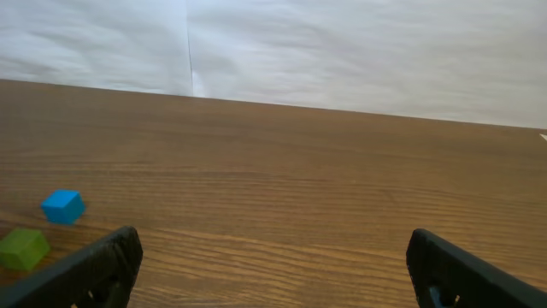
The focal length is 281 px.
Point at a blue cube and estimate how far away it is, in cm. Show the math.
Position in the image: (62, 206)
Edges: (62, 190), (62, 223)
Size in pixels = 223 - 190 = 33 px
Physical size ~ 3.7 cm
Distance = focal length * physical size / size in pixels = 281 * 3.7 / 33 = 31.5 cm
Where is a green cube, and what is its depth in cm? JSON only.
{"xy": [23, 249], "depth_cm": 25.3}
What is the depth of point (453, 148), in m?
0.516
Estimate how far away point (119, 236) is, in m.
0.089
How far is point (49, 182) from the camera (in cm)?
36.7
